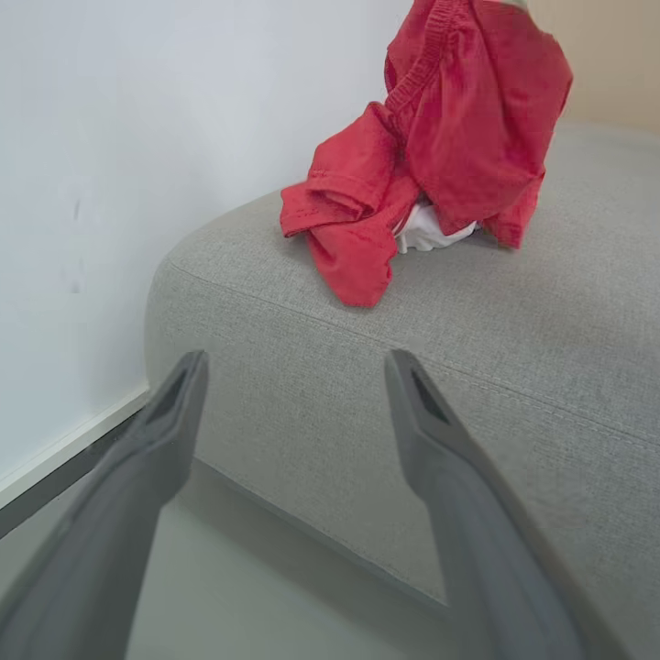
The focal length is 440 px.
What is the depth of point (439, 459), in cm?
8.3
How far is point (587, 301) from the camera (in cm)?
32.9
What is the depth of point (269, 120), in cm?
69.3
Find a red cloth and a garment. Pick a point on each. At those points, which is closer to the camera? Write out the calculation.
Red cloth: pixel (453, 143), depth ≈ 30.9 cm
Garment: pixel (421, 235), depth ≈ 37.0 cm
Compare the depths: 30.9 < 37.0
Answer: red cloth
